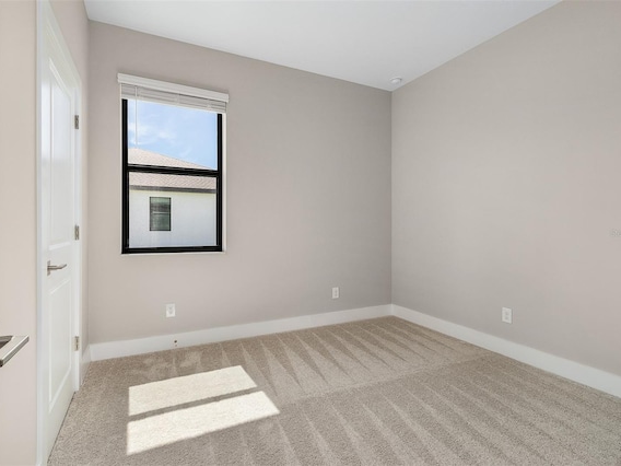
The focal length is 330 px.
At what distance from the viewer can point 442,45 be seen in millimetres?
3119

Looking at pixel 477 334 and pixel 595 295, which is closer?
pixel 595 295

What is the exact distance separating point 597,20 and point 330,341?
324 cm

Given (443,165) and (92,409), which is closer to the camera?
(92,409)

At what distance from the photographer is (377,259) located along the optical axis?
4.06 meters

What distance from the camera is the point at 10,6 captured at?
43.7 inches

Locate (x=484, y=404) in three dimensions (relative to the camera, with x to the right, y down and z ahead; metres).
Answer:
(1.12, 1.10, 2.14)

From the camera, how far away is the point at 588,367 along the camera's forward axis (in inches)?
95.7

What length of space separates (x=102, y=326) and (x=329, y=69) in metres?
3.34

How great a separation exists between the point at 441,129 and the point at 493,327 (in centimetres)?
204

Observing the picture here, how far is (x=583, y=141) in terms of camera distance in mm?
2449

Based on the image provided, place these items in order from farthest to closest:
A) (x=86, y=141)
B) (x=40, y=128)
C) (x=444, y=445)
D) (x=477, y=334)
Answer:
(x=477, y=334)
(x=86, y=141)
(x=444, y=445)
(x=40, y=128)

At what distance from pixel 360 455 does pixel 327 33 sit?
3.14m

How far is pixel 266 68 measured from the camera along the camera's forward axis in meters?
3.36

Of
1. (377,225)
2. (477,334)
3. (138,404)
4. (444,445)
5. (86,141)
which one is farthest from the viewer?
(377,225)

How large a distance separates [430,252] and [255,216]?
77.1 inches

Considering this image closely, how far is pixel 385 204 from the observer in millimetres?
4121

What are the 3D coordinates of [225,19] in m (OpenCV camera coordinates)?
(-0.70, -1.76, 2.66)

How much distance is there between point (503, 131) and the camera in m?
2.96

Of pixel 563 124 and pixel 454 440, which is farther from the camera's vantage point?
pixel 563 124

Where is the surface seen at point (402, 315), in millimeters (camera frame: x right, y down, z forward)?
(1112, 997, 3988)

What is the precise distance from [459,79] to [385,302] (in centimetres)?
260

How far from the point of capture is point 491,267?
121 inches
